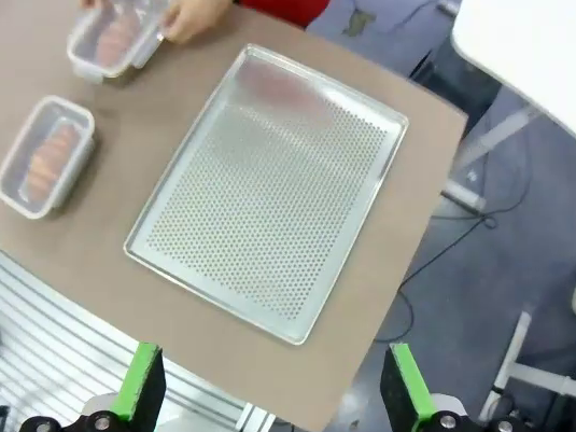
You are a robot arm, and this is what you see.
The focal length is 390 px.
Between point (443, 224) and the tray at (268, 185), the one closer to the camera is the tray at (268, 185).
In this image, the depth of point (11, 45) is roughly 628 mm.
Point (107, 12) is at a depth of 602 mm.
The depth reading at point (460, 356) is 1438 mm.
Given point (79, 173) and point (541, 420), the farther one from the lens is point (541, 420).
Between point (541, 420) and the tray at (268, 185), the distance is 1760 mm.
